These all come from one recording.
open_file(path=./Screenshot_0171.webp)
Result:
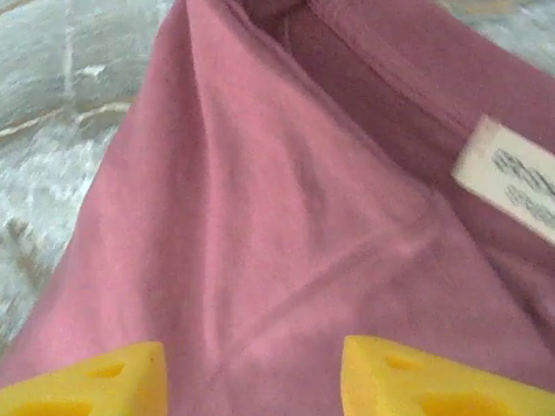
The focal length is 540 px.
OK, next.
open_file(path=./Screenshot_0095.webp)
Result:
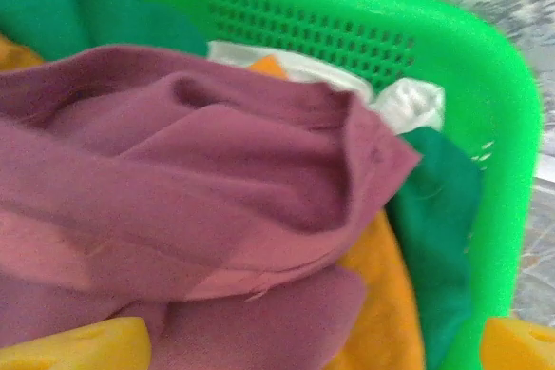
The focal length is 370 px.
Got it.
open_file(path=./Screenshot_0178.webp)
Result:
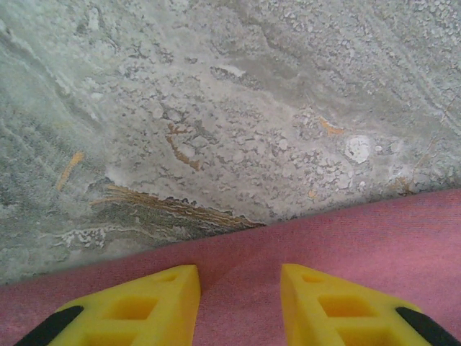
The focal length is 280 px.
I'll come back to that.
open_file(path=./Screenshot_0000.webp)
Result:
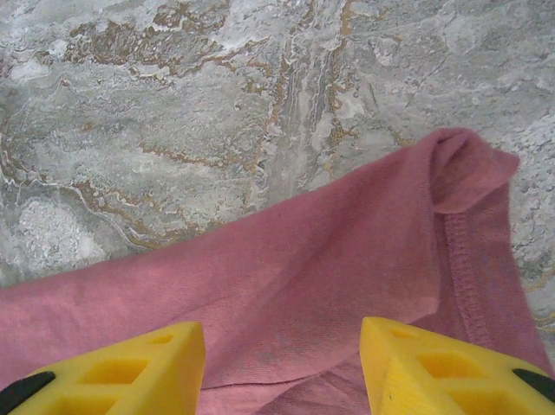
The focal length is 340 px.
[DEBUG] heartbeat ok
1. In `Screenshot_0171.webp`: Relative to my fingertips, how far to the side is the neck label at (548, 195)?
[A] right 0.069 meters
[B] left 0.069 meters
A
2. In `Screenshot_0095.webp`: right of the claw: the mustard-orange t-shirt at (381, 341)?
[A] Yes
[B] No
A
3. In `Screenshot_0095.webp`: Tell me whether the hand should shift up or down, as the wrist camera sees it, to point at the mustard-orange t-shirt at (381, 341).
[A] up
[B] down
B
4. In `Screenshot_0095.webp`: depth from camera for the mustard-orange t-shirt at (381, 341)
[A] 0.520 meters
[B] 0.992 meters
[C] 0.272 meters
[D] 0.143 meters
D
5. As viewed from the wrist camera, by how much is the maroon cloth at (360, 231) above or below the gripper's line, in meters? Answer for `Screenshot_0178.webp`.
up 0.009 meters
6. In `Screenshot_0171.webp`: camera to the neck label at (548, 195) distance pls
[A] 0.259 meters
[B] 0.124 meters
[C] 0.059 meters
B
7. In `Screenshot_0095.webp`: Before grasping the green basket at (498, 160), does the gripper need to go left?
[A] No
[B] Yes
A
